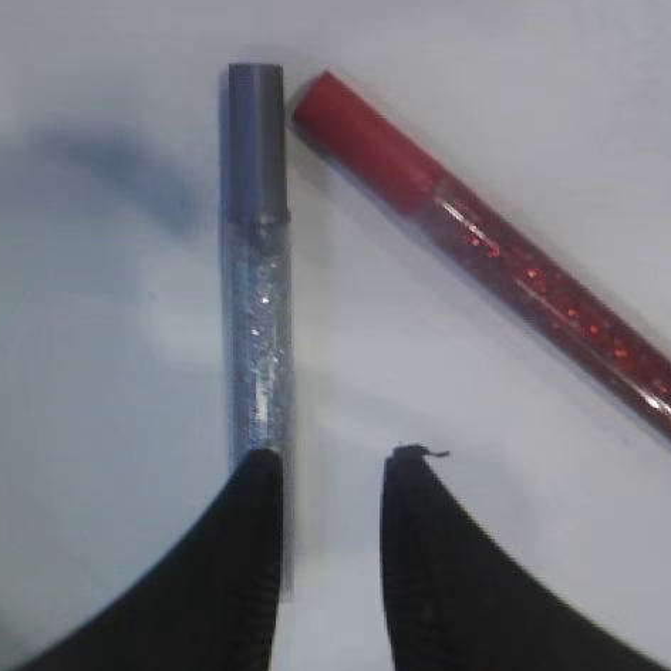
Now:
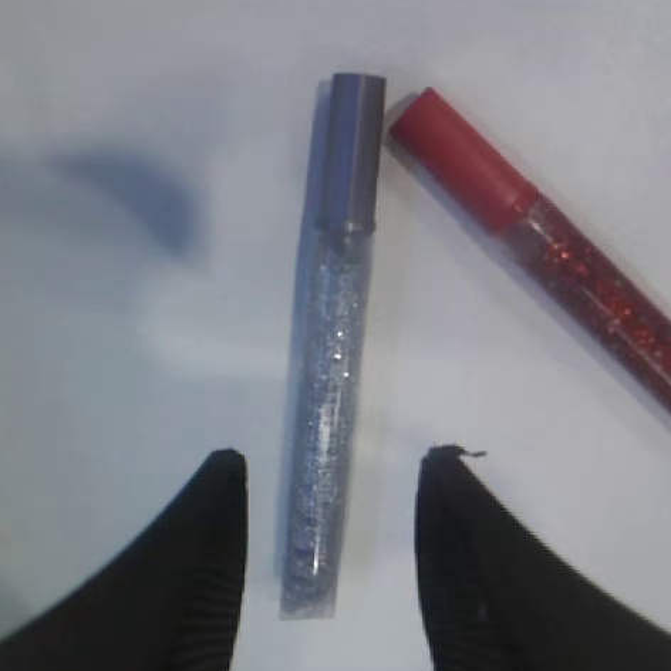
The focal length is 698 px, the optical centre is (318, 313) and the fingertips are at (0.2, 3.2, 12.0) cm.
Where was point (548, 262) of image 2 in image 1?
[461, 240]
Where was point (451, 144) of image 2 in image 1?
[353, 127]
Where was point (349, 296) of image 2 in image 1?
[269, 288]
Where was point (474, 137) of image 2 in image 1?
[375, 119]
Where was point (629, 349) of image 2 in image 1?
[548, 320]
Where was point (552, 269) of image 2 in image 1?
[466, 246]
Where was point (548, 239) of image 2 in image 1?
[458, 217]
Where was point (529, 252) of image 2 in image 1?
[443, 231]
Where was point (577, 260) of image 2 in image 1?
[489, 236]
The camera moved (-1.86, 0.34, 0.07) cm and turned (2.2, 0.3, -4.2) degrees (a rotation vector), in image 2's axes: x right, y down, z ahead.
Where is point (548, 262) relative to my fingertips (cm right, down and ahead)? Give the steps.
Same point in image 1: (461, 240)
Lens distortion: small
Corrected for the turn = (461, 240) rotated by (-2.2, -0.3, 4.2) degrees = (461, 278)
Shift in x = 461 − 548 = -87 px
Pixels from centre = 461 − 318 = 143 px
Depth = (focal length × move right − pixels from centre × move ahead) / shift = (698 × (-1.86) − 143 × 0.07) / (-87) = (-1298.28 − 10.01) / (-87) = -1308.29 / (-87) = 15.0 cm
Right of the camera = (x − centre x) × depth / focal length = (548 − 318) × 15.0 / 698 = 4.9 cm
Down from the camera = (y − centre y) × depth / focal length = (262 − 313) × 15.0 / 698 = -1.1 cm
Offset = (right, down, depth) − fingertips = (4.9, -1.1, 15.0) − (0.2, 3.2, 12.0) = (4.7, -4.3, 3.0) cm
Between the fingers? no
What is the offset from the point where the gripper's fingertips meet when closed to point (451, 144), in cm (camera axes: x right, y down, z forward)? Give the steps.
Same point in image 1: (353, 127)
Lens distortion: small
Corrected for the turn = (353, 127) rotated by (-2.2, -0.3, 4.2) degrees = (361, 158)
Shift in x = 361 − 451 = -90 px
Pixels from centre = 361 − 318 = 43 px
Depth = (focal length × move right − pixels from centre × move ahead) / shift = (698 × (-1.86) − 43 × 0.07) / (-90) = (-1298.28 − 3.01) / (-90) = -1301.29 / (-90) = 14.5 cm
Right of the camera = (x − centre x) × depth / focal length = (451 − 318) × 14.5 / 698 = 2.8 cm
Down from the camera = (y − centre y) × depth / focal length = (144 − 313) × 14.5 / 698 = -3.5 cm
Offset = (right, down, depth) − fingertips = (2.8, -3.5, 14.5) − (0.2, 3.2, 12.0) = (2.6, -6.7, 2.5) cm
Between the fingers? no
